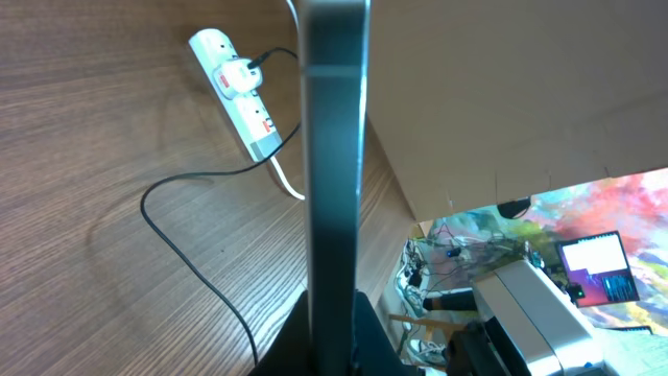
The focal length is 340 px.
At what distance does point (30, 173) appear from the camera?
1.022 feet

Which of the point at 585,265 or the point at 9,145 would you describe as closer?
the point at 9,145

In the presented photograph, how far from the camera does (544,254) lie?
216.9 centimetres

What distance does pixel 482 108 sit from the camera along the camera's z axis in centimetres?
73.6

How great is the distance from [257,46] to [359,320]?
2.039 feet

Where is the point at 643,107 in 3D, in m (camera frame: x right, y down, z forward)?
(0.558, -0.148, 0.606)

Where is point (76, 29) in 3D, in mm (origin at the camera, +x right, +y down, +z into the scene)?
(-289, -178, 374)

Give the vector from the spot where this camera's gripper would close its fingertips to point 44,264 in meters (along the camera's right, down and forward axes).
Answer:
(-0.262, 0.035, 0.208)

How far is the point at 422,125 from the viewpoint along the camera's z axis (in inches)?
32.22

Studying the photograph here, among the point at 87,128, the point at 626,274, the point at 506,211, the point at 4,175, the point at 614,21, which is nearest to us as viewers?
the point at 4,175

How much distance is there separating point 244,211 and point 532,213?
2249mm

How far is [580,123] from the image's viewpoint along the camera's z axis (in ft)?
2.175

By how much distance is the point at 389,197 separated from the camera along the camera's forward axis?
86.2 centimetres

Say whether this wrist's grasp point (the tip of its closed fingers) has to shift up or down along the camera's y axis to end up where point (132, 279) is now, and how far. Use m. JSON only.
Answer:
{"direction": "down", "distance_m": 0.062}

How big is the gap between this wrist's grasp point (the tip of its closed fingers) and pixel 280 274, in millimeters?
441

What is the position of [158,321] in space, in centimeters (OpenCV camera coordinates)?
(-19.3, 14.4, 36.6)

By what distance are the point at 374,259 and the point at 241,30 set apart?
20.31 inches

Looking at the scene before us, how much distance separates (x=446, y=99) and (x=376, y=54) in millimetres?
194

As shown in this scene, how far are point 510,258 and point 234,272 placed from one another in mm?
2203

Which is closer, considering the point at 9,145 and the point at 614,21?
the point at 9,145

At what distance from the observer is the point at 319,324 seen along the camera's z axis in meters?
0.063

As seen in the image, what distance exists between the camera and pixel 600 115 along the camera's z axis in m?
0.641

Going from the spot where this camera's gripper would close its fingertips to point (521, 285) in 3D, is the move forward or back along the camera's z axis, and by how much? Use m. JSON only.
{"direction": "forward", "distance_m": 0.029}

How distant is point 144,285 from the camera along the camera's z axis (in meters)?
0.363

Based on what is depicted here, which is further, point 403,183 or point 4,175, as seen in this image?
point 403,183

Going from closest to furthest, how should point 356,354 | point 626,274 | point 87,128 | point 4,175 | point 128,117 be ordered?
1. point 356,354
2. point 4,175
3. point 87,128
4. point 128,117
5. point 626,274

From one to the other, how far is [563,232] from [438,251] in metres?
0.809
